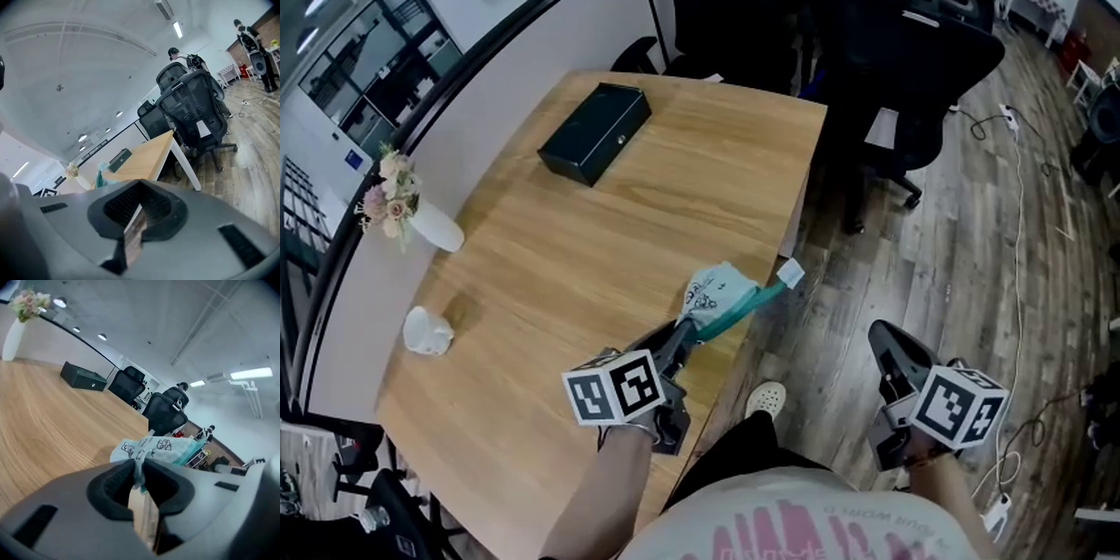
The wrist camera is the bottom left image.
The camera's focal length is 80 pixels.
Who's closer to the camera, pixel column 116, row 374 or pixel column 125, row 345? Pixel column 116, row 374
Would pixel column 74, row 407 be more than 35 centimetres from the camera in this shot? No
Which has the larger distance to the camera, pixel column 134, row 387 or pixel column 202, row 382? Pixel column 202, row 382
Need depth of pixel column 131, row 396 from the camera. Approximately 121 centimetres
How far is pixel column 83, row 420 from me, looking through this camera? Approximately 20 centimetres
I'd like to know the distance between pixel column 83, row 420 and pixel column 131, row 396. Approximately 108 centimetres
